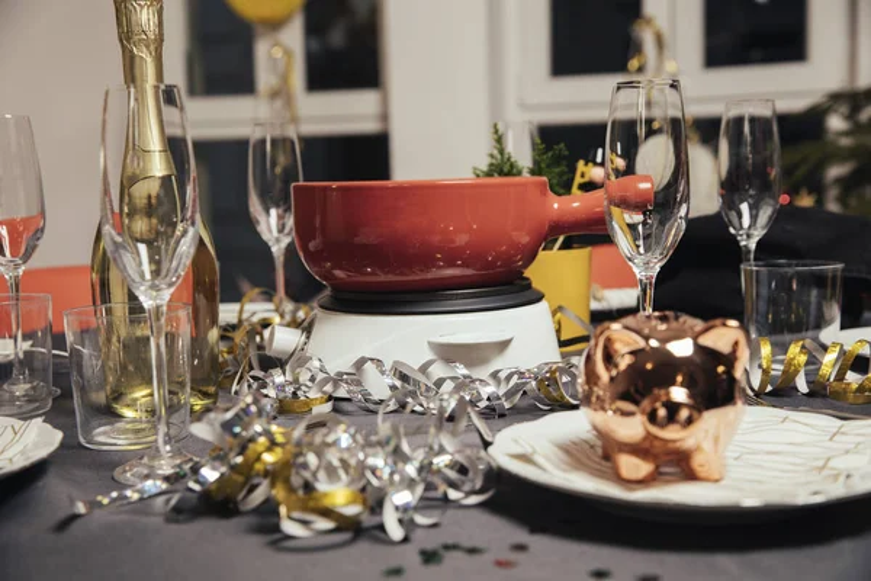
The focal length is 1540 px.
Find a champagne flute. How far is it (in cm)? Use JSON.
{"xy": [150, 227], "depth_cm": 93.9}
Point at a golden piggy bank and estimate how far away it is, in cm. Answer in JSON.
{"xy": [665, 392], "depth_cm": 85.1}
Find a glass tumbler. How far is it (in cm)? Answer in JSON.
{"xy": [125, 374], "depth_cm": 107.6}
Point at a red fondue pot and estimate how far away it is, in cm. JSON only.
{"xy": [439, 228], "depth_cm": 111.4}
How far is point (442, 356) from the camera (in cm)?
111.5
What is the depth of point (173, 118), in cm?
92.8
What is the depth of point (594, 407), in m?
0.87
